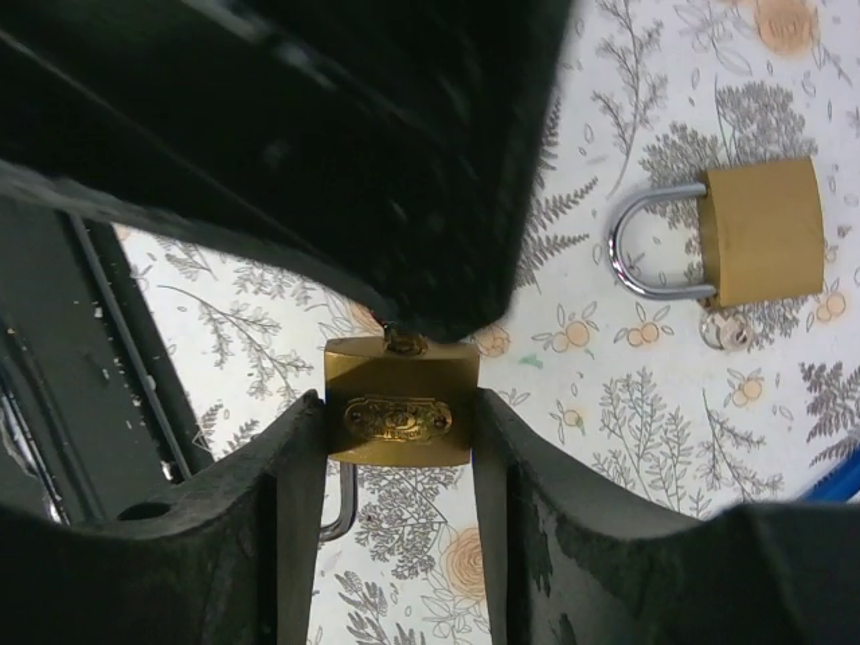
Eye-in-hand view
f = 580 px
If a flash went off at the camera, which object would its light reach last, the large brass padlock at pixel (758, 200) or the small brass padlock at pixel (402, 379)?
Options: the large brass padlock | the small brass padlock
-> the large brass padlock
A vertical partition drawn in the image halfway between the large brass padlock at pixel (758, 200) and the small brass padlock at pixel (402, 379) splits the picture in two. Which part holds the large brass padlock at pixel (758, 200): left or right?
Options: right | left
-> right
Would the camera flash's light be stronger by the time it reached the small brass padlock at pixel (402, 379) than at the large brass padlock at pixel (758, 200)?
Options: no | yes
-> yes
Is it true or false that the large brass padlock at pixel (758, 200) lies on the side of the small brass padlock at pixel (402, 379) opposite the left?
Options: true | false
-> true
